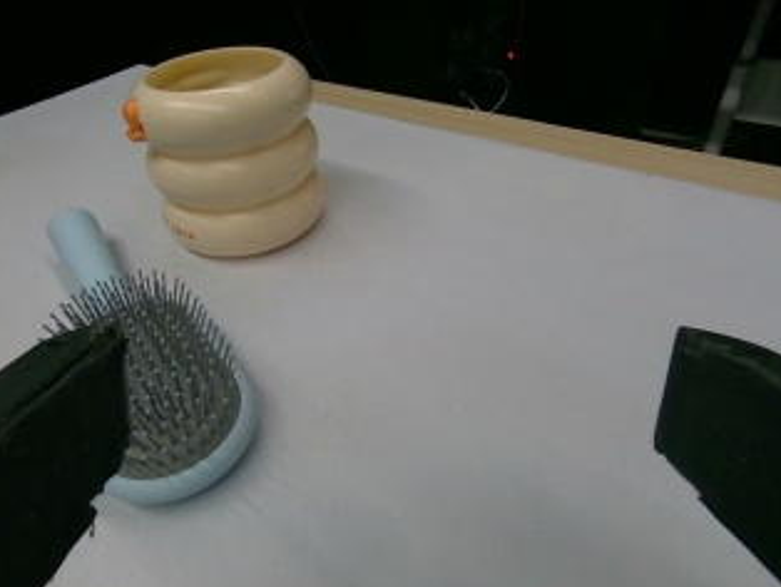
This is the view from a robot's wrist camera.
Input: If the hand sits mid-frame, which side of it, right or left, has more room to spare because of the cream toy?
Output: Right
Input: To slide the cream toy away from the centre of the photo, which side of it should I push, right or left?
Output: Right
Input: A puck slides from the hairbrush horizontally toward the right border of the image. Will it go over the image's central vertical line?
Output: Yes
